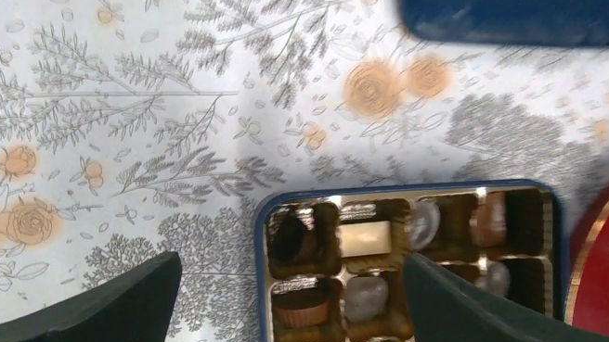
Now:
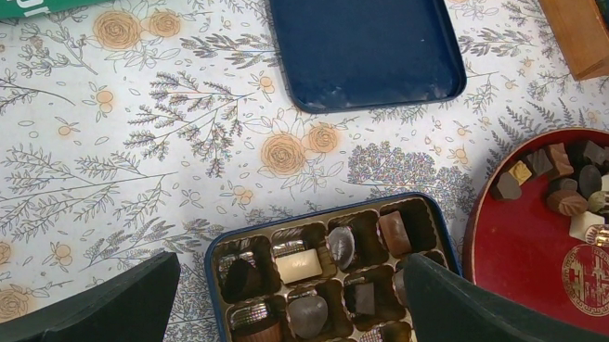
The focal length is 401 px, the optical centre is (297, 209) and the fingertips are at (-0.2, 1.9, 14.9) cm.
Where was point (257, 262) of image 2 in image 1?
[316, 226]
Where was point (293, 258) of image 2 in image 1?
[361, 228]
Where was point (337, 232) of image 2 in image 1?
[421, 206]
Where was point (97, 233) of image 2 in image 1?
[133, 154]
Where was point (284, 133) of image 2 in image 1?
[378, 62]
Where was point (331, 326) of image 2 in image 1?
[388, 311]
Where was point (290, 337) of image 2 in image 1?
[338, 320]
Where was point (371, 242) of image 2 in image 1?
[457, 220]
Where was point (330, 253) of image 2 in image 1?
[406, 230]
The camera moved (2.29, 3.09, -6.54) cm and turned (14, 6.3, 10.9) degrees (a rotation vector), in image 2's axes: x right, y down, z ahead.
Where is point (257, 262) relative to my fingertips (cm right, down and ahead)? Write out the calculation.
In image 1: (316, 226)
Lens distortion: small
Corrected for the turn = (316, 226) rotated by (-14, -6.3, -10.9) degrees = (284, 327)
Parallax in y = 327 − 262 = 65 px
Pixels from centre = 327 − 209 = 118 px
Depth = (focal length × move down − pixels from centre × move ahead) ÷ parallax = (401 × 3.09 − 118 × (-6.54)) ÷ 65 = (1239.09 − (-771.72)) ÷ 65 = 2010.81 ÷ 65 = 30.9 cm
Right of the camera = (x − centre x) × depth ÷ focal length = (257 − 297) × 30.9 ÷ 401 = -3.1 cm
Down from the camera = (y − centre y) × depth ÷ focal length = (262 − 209) × 30.9 ÷ 401 = 4.1 cm
Offset = (right, down, depth) − fingertips = (-3.1, 4.1, 30.9) − (-0.2, 1.9, 14.9) = (-2.9, 2.2, 16.0) cm
Between the fingers? no
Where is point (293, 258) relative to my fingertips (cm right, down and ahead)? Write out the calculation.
In image 1: (361, 228)
Lens distortion: small
Corrected for the turn = (361, 228) rotated by (-14, -6.3, -10.9) degrees = (330, 319)
Parallax in y = 319 − 258 = 61 px
Pixels from centre = 319 − 209 = 110 px
Depth = (focal length × move down − pixels from centre × move ahead) ÷ parallax = (401 × 3.09 − 110 × (-6.54)) ÷ 61 = (1239.09 − (-719.4)) ÷ 61 = 1958.49 ÷ 61 = 32.1 cm
Right of the camera = (x − centre x) × depth ÷ focal length = (293 − 297) × 32.1 ÷ 401 = -0.3 cm
Down from the camera = (y − centre y) × depth ÷ focal length = (258 − 209) × 32.1 ÷ 401 = 3.9 cm
Offset = (right, down, depth) − fingertips = (-0.3, 3.9, 32.1) − (-0.2, 1.9, 14.9) = (-0.1, 2.0, 17.2) cm
Between the fingers? no
